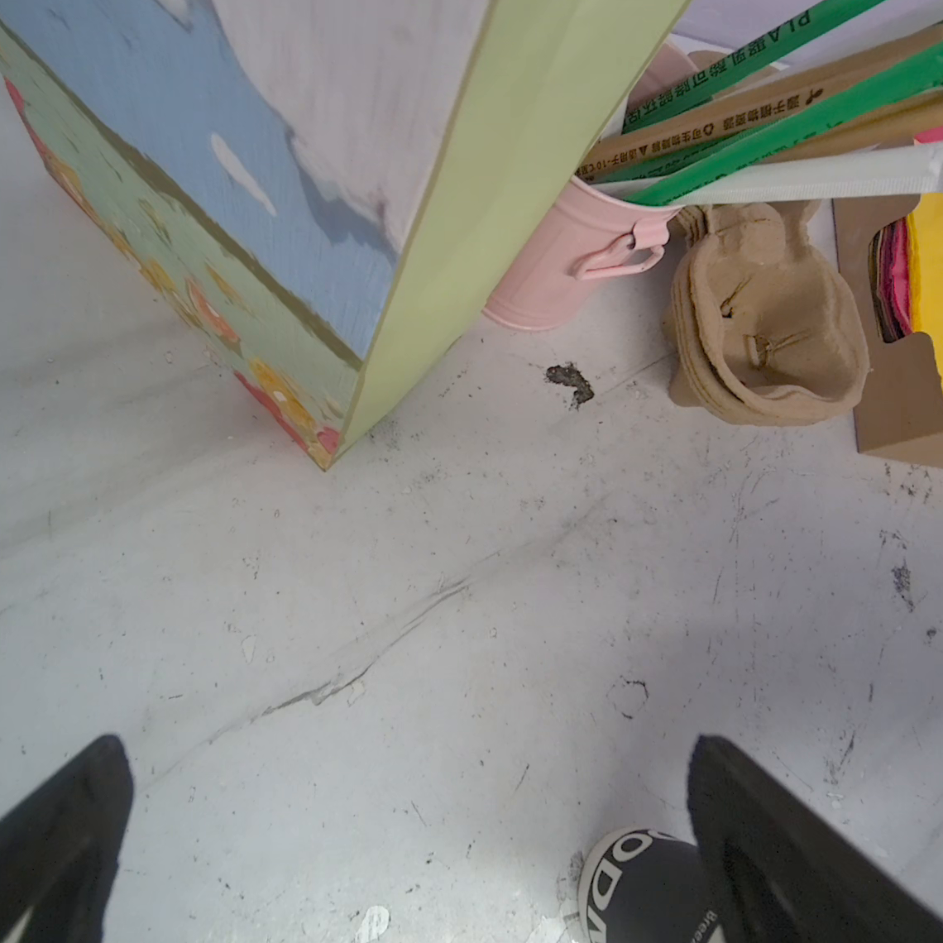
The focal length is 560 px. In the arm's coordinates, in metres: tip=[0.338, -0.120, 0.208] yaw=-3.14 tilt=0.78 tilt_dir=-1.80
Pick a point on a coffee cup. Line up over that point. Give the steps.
Coffee cup: pixel (639, 892)
Spot straight below the gripper: (326, 681)
Offset right in the image: about 0.135 m
Offset up in the image: about -0.080 m
Image right, in the arm's axes = (cos(yaw), sin(yaw)) = (cos(-3.14), sin(-3.14)) = (-1.000, -0.002)
Image up, in the arm's axes = (-sin(yaw), cos(yaw)) = (0.002, -1.000)
Move = offset right * image right + offset up * image up = 0.135 * (-1.000, -0.002) + (-0.080) * (0.002, -1.000) = (-0.135, 0.080) m
Target = tip + move = (0.338, -0.120) + (-0.135, 0.080) = (0.203, -0.040) m
Distance to move = sqrt((-0.135)^2 + 0.080^2) = 0.157 m
Lined up already (within 0.02 m)? 0.157 >= 0.02, so no
